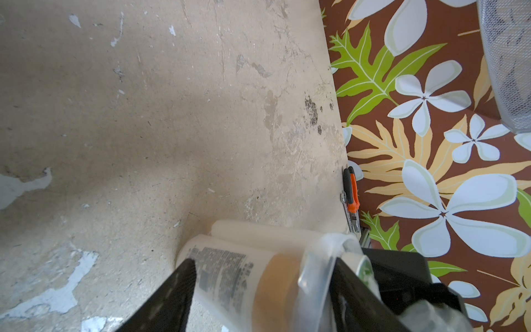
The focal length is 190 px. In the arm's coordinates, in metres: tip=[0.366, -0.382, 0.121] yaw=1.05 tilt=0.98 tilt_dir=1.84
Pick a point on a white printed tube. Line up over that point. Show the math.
White printed tube: at (224, 273)
Going straight down, the gripper lands at: (177, 238)
Error right in the picture ≈ 0.004 m
Error up in the picture ≈ -0.013 m
Picture right, in the arm's axes = (cos(yaw), sin(yaw)) = (cos(1.05), sin(1.05)) = (0.498, 0.867)
Picture up, in the arm's axes = (-sin(yaw), cos(yaw)) = (-0.867, 0.498)
Move = error right * picture right + error up * picture up = 0.004 * (0.498, 0.867) + (-0.013) * (-0.867, 0.498) = (0.013, -0.003) m
Goal = tip + move = (0.366, -0.382) + (0.013, -0.003) = (0.379, -0.385) m
Length of the move = sqrt(0.013^2 + (-0.003)^2) = 0.013 m
Lined up already (within 0.02 m)? 0.013 < 0.02, so yes
